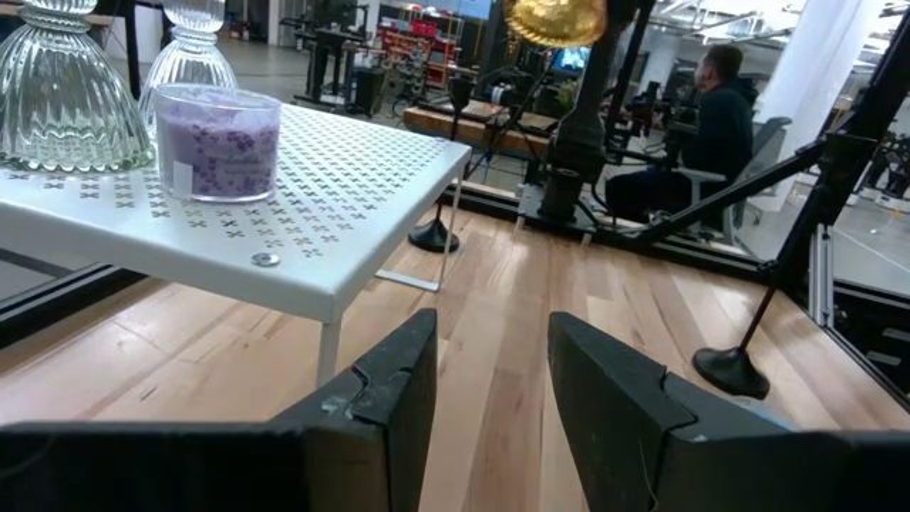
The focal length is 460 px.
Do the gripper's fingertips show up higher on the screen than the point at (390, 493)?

Yes.

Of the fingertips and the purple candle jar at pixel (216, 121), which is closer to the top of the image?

The purple candle jar at pixel (216, 121).

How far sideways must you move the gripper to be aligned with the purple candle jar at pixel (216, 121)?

11.4 cm to the left.

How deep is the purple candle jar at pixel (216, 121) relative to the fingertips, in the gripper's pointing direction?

10.7 cm.

